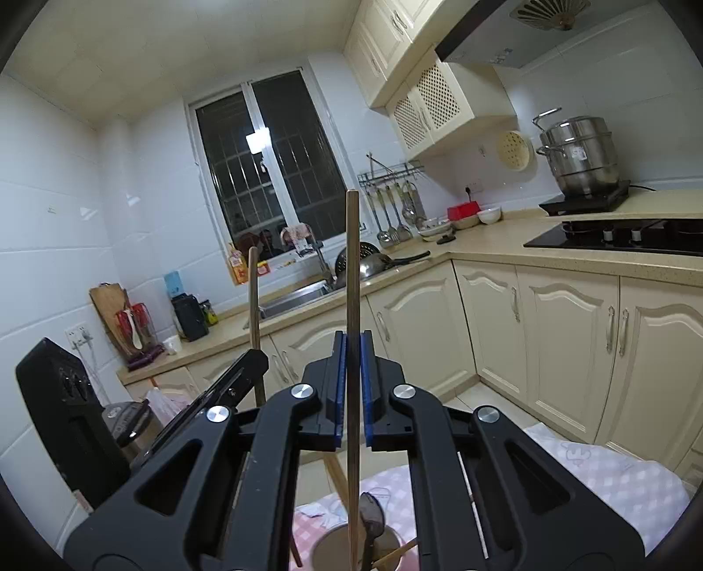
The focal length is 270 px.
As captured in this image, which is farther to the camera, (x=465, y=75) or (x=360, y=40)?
(x=360, y=40)

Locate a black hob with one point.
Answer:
[624,237]

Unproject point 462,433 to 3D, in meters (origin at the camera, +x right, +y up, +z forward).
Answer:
(0.032, -0.048, 0.064)

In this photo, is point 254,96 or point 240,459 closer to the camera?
point 240,459

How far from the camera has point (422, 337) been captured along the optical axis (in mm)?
1183

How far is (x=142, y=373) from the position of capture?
2.962ft

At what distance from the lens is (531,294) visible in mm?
749

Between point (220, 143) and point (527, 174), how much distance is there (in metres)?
1.85

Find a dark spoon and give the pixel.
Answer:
(371,514)

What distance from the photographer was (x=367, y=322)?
111.7cm

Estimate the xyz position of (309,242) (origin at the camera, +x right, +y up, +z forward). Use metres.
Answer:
(-0.250, 0.156, 1.507)

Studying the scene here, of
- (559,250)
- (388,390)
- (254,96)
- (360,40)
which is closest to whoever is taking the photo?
(388,390)

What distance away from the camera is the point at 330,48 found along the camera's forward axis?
58.84 inches

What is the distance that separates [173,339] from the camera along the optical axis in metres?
1.05

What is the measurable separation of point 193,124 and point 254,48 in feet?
2.18

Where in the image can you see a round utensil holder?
(327, 543)

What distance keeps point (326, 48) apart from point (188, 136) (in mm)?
1164

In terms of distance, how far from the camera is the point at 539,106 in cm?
85.4

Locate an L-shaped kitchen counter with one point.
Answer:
[491, 245]

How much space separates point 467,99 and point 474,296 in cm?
87.5

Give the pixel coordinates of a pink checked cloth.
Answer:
(615,478)

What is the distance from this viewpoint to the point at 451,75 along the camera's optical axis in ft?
3.06
